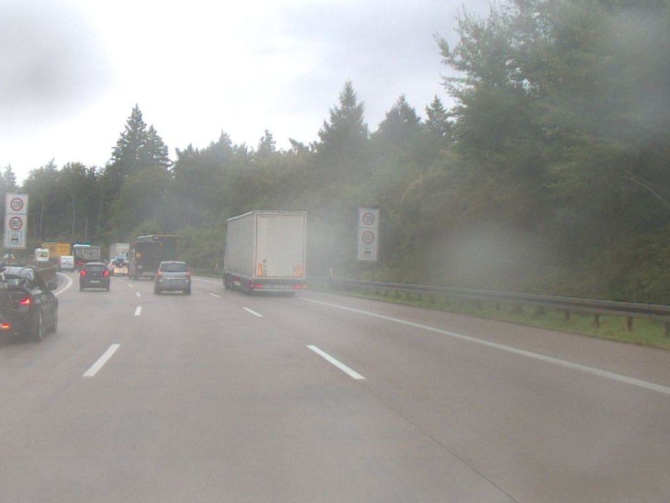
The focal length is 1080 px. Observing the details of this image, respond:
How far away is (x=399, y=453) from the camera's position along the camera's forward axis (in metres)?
9.00

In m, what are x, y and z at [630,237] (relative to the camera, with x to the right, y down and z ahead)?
(9.77, -0.43, 36.70)

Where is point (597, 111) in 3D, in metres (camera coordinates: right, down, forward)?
(9.28, -4.71, 39.26)

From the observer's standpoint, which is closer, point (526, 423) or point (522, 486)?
point (522, 486)

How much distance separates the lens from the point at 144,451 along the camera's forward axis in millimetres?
8927

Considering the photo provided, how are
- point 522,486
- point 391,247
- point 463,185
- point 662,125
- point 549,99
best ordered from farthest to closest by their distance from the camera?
point 391,247
point 463,185
point 549,99
point 662,125
point 522,486

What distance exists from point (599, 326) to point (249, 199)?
26.4m

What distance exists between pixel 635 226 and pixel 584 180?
475cm

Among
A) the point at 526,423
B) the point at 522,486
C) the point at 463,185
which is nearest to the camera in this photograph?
the point at 522,486

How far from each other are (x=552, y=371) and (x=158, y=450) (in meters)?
8.75

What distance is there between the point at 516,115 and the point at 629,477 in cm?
3702

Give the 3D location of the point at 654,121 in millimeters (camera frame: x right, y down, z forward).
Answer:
(10661, -4143, 37213)

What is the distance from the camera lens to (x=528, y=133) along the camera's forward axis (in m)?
42.5

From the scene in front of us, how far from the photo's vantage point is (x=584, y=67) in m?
39.0

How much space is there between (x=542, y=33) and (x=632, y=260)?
41.0ft

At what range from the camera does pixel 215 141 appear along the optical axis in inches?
1985

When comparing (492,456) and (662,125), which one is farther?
(662,125)

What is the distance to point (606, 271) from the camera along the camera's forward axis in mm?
36373

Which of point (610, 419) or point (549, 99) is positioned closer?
point (610, 419)

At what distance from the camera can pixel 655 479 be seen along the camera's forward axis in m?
8.15

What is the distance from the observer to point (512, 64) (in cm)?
4570

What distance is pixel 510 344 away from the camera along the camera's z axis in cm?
2206

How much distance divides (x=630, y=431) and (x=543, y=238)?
1260 inches
